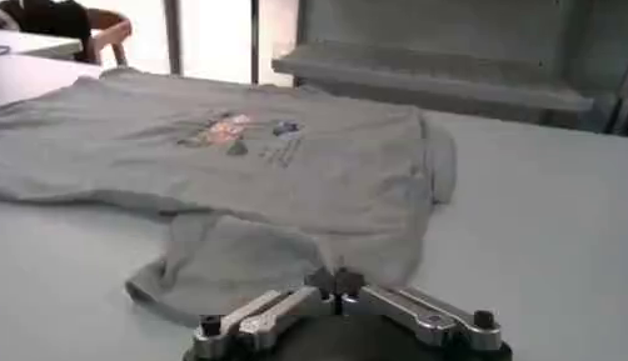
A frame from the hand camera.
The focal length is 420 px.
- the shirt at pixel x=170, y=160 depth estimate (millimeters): 443
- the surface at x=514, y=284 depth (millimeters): 289
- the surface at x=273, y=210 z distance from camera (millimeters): 360
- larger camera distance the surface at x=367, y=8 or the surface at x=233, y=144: surface at x=367, y=8
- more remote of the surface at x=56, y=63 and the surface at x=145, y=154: surface at x=56, y=63
